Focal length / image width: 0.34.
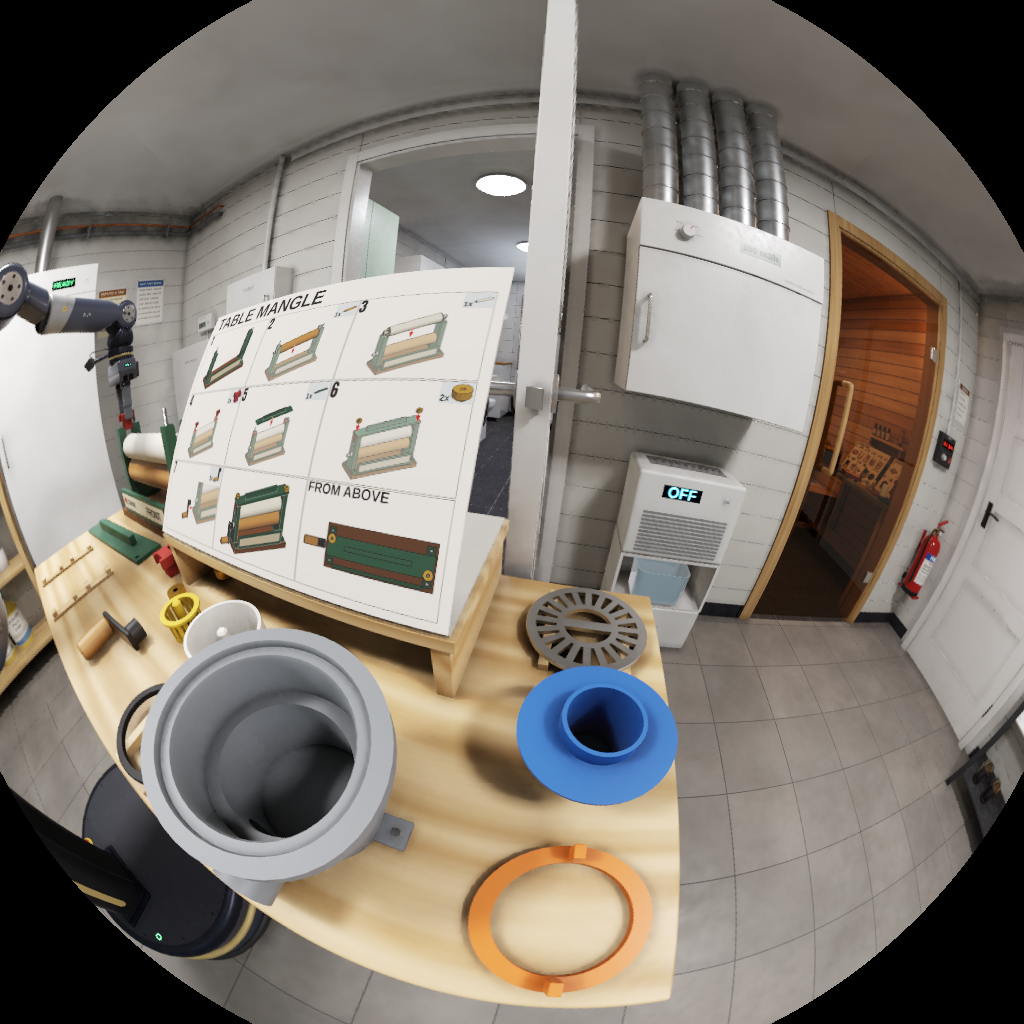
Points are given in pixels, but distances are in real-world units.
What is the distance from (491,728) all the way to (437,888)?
0.140 metres

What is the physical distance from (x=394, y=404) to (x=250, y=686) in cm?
23.1

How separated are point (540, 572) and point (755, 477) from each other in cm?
104.8

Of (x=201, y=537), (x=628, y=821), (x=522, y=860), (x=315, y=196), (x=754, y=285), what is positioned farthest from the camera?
(x=315, y=196)

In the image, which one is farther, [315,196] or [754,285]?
[315,196]

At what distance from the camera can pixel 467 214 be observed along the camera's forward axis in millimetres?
2092

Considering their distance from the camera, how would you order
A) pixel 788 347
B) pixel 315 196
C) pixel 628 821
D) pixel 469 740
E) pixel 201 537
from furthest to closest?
pixel 315 196, pixel 788 347, pixel 201 537, pixel 469 740, pixel 628 821

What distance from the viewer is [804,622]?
1.404 metres

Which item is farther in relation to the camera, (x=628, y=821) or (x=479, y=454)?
(x=479, y=454)

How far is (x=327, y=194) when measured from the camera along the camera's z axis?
0.955 m

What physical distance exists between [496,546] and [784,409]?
3.236 feet

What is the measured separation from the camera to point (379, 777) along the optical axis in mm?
112

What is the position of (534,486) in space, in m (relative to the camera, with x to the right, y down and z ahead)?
(0.026, -0.030, 0.403)

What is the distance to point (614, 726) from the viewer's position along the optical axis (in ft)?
0.728

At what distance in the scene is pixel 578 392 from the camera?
0.399 metres

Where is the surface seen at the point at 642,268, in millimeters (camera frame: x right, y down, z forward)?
(344, -642, 710)

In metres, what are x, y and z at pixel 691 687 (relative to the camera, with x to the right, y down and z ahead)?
(0.711, 0.695, 1.120)

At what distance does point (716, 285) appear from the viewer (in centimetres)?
67.9

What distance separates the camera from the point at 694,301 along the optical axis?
0.716 metres

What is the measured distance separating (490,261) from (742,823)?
5.218m

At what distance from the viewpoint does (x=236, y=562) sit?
0.851ft

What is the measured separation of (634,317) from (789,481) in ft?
3.375

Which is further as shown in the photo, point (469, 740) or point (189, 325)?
point (189, 325)
